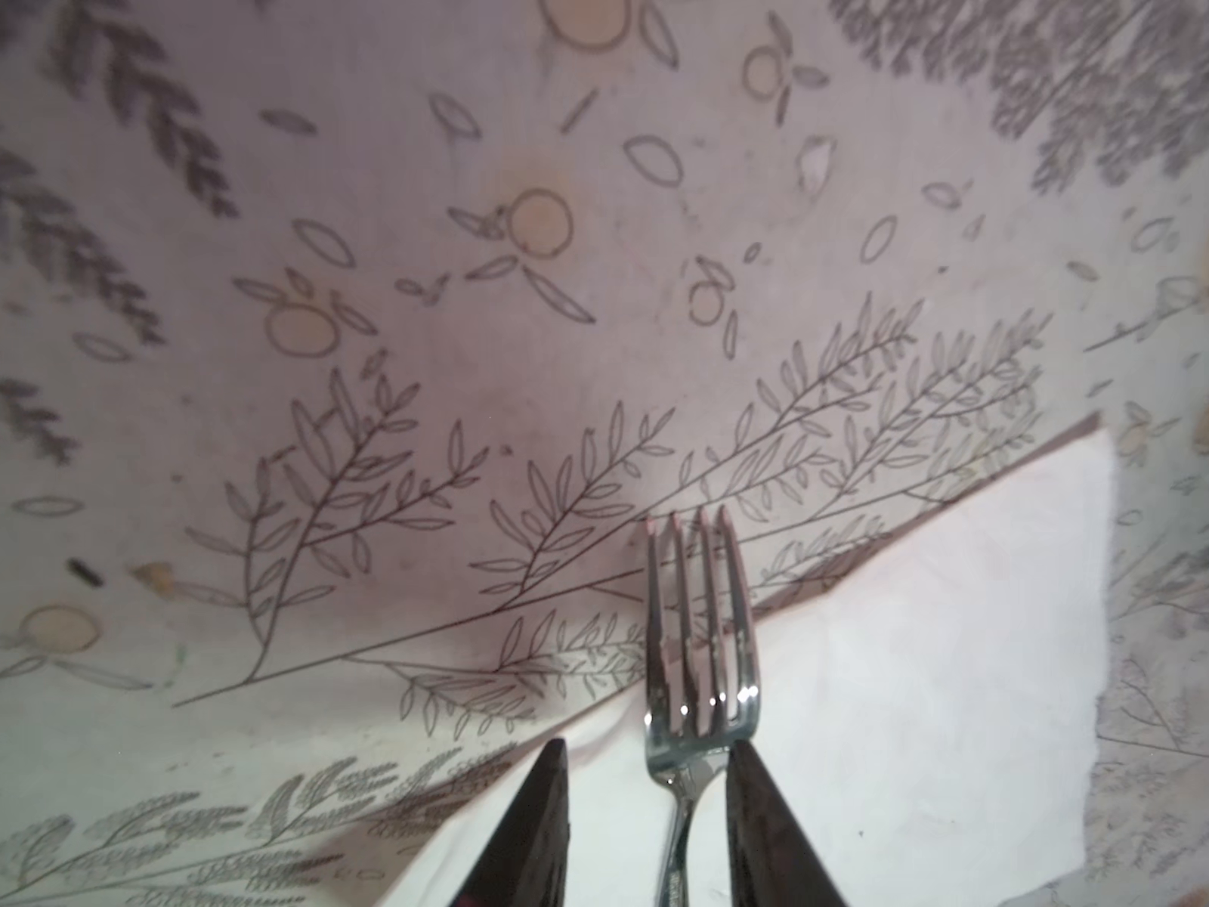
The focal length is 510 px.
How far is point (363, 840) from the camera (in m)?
0.10
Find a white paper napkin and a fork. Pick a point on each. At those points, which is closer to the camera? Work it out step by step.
White paper napkin: at (936, 675), depth ~ 13.1 cm
Fork: at (689, 750), depth ~ 10.0 cm
Depths: 10.0 < 13.1
Closer to the camera: fork
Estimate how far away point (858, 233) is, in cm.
8.1
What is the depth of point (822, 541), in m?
0.10
